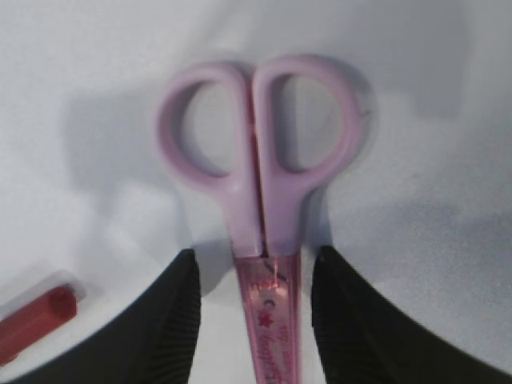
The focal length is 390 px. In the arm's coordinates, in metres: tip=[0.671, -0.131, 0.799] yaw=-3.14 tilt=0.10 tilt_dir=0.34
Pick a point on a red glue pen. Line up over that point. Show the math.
Red glue pen: pixel (36, 321)
Going straight down, the gripper lands at: (253, 259)
Offset right in the image ~ -0.066 m
Offset up in the image ~ -0.017 m
Image right, in the arm's axes = (cos(yaw), sin(yaw)) = (cos(-3.14), sin(-3.14)) = (-1.000, -0.002)
Image up, in the arm's axes = (-sin(yaw), cos(yaw)) = (0.002, -1.000)
Move = offset right * image right + offset up * image up = -0.066 * (-1.000, -0.002) + (-0.017) * (0.002, -1.000) = (0.066, 0.017) m
Target = tip + move = (0.671, -0.131) + (0.066, 0.017) = (0.737, -0.114) m
Distance to move = sqrt(0.066**2 + 0.017**2) = 0.068 m
Lined up before moving (within 0.02 m)? 0.068 >= 0.02, so no
